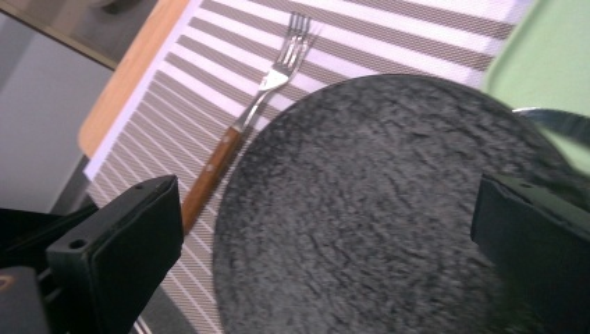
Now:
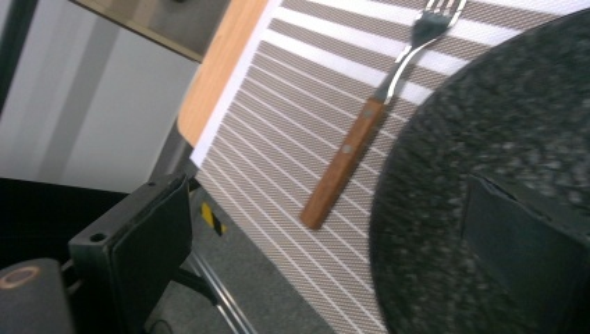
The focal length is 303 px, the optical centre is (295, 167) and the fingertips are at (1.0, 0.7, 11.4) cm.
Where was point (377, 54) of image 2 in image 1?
[243, 93]
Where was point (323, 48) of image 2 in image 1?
[205, 82]
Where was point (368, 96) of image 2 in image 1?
[230, 125]
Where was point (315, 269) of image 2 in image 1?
[180, 270]
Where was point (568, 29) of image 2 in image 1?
[354, 86]
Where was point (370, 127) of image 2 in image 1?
[229, 150]
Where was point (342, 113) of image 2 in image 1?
[213, 138]
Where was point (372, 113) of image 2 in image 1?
[230, 138]
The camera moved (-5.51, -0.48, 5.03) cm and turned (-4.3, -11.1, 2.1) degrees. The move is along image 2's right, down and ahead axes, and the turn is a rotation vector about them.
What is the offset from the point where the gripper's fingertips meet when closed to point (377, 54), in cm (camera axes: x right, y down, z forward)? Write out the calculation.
Match in image 1: (243, 93)
Lens distortion: small
Without the rotation = (243, 93) rotated by (4.3, 11.1, -2.1) degrees = (299, 71)
Shift in x = 299 - 377 = -78 px
Pixels from centre = 299 - 295 = 4 px
Depth = (focal length * move right - pixels from centre * move ahead) / shift = (303 * (-5.51) - 4 * 5.03) / (-78) = (-1669.53 - 20.12) / (-78) = -1689.65 / (-78) = 21.7 cm
Right of the camera = (x - centre x) * depth / focal length = (377 - 295) * 21.7 / 303 = 5.9 cm
Down from the camera = (y - centre y) * depth / focal length = (54 - 167) * 21.7 / 303 = -8.1 cm
Offset = (right, down, depth) - fingertips = (5.9, -8.1, 21.7) - (1.0, 0.7, 11.4) = (4.9, -8.8, 10.3) cm
If I closed now, would that point be between the fingertips? no
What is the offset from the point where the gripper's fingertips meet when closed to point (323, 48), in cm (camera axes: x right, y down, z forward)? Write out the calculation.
Match in image 1: (205, 82)
Lens distortion: small
Without the rotation = (205, 82) rotated by (4.3, 11.1, -2.1) degrees = (261, 63)
Shift in x = 261 - 323 = -62 px
Pixels from centre = 261 - 295 = -34 px
Depth = (focal length * move right - pixels from centre * move ahead) / shift = (303 * (-5.51) - (-34) * 5.03) / (-62) = (-1669.53 - (-171.02)) / (-62) = -1498.51 / (-62) = 24.2 cm
Right of the camera = (x - centre x) * depth / focal length = (323 - 295) * 24.2 / 303 = 2.2 cm
Down from the camera = (y - centre y) * depth / focal length = (48 - 167) * 24.2 / 303 = -9.5 cm
Offset = (right, down, depth) - fingertips = (2.2, -9.5, 24.2) - (1.0, 0.7, 11.4) = (1.2, -10.2, 12.8) cm
If I closed now, would that point be between the fingertips? no
